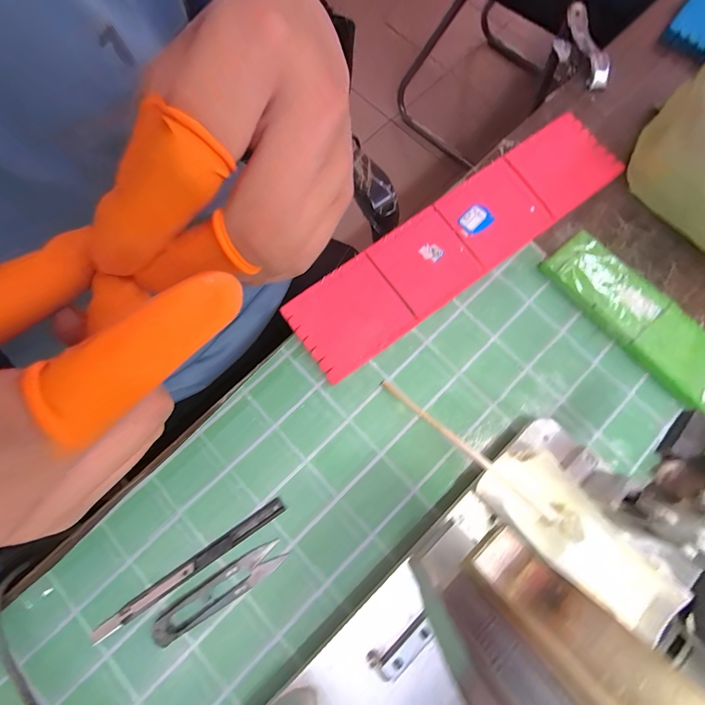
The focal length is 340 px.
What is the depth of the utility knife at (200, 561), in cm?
24.9
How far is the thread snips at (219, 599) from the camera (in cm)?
24.6
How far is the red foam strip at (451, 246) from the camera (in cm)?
30.2
